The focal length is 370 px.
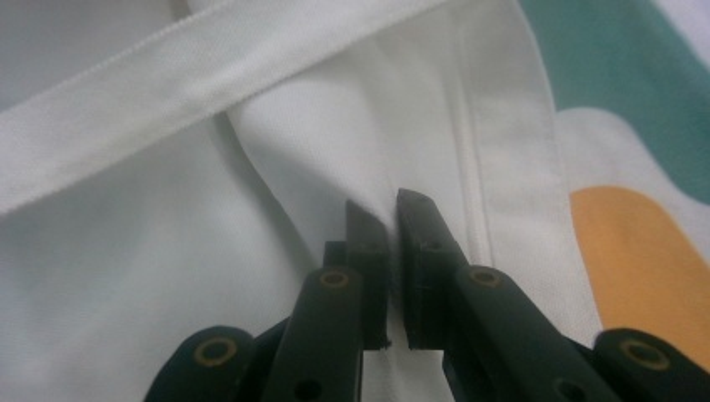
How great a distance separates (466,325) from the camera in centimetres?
6.2

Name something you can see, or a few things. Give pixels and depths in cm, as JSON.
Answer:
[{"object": "strap", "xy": [210, 82], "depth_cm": 9.6}]

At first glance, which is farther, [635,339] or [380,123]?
[380,123]

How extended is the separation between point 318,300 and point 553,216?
9.6 centimetres

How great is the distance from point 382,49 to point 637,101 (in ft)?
0.386

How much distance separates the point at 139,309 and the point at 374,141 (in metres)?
0.087

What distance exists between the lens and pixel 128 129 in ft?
0.317

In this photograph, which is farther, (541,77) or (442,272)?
(541,77)

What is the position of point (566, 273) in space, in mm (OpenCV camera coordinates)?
(67, 23, 114)

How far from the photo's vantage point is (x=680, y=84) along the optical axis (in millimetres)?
154

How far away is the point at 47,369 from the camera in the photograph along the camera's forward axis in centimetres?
9.7

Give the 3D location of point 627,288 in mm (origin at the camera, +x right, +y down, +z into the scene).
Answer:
(89, 29, 118)

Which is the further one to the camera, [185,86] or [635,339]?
[185,86]

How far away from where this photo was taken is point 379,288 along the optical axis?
0.251ft

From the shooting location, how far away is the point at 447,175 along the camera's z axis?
131 mm

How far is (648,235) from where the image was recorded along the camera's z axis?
5.17 inches

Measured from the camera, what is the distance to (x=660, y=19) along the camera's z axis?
163mm

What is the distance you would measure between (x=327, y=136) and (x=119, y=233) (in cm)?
7.6
